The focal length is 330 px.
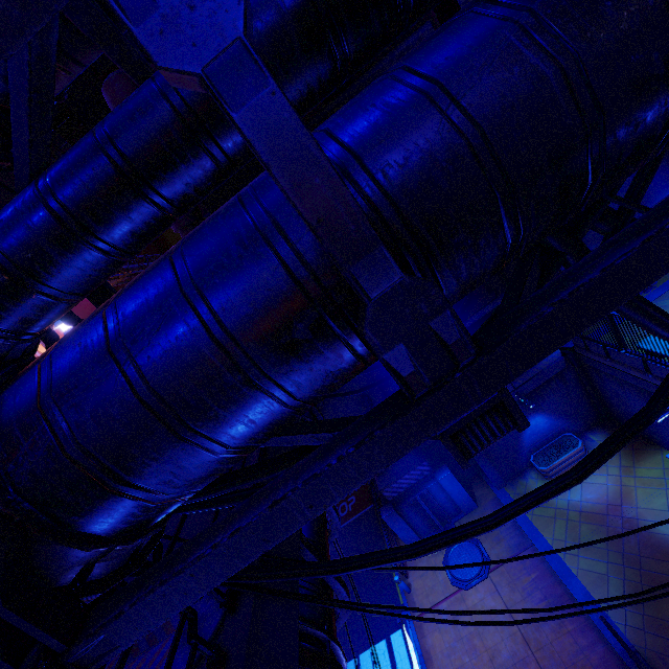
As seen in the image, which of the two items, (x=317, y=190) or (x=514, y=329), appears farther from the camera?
(x=514, y=329)

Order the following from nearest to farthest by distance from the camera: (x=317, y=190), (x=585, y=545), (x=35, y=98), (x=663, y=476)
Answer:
(x=317, y=190) → (x=35, y=98) → (x=585, y=545) → (x=663, y=476)

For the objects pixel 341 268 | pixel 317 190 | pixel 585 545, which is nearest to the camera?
pixel 317 190

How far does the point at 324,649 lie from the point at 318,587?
0.70 m

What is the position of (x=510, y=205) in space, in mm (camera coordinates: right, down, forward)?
(850, -623, 1614)

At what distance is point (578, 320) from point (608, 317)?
42.3 feet

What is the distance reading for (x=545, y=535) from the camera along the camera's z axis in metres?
13.6

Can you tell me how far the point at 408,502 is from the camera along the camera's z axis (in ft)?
52.7

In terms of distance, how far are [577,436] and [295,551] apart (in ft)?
56.3

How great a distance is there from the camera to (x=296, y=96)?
2.15 metres

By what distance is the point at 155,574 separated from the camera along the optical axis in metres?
1.74

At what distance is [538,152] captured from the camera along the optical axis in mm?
1525

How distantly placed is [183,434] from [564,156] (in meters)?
2.30

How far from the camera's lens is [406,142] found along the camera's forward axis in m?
1.53

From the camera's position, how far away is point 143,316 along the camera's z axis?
1694 millimetres

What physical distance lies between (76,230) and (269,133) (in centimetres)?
170

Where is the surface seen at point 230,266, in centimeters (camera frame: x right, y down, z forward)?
(-50, -33, 162)

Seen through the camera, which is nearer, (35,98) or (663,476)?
(35,98)

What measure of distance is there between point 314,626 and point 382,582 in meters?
15.7

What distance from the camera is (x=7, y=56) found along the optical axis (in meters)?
1.18

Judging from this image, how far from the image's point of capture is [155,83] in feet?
6.50

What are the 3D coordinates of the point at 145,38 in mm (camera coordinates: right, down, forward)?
(-610, -958, 1081)

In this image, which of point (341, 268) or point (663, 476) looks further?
point (663, 476)
